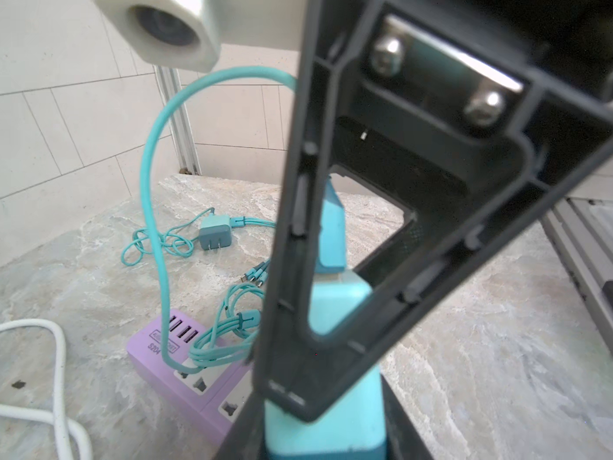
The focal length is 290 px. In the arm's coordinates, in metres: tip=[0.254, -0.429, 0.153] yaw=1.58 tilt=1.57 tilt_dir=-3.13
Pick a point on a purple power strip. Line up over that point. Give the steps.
Purple power strip: at (208, 395)
Spot straight below the gripper: (316, 383)
Offset right in the image: about -0.086 m
Offset up in the image: about 0.075 m (measured parallel to the ground, though from here the point appears below the landing spot)
Image right, in the arm's axes = (cos(yaw), sin(yaw)) = (cos(1.58), sin(1.58)) = (-0.009, 1.000)
Image up, in the arm's axes = (-sin(yaw), cos(yaw)) = (-1.000, -0.009)
Move = offset right * image right + offset up * image up = -0.086 * (-0.009, 1.000) + 0.075 * (-1.000, -0.009) = (-0.074, -0.087) m
New position = tip + move = (0.254, -0.429) + (-0.074, -0.087) = (0.180, -0.516) m
Distance to move = sqrt((-0.074)^2 + (-0.087)^2) = 0.114 m
Lined up to begin with (within 0.02 m)? 0.114 >= 0.02, so no
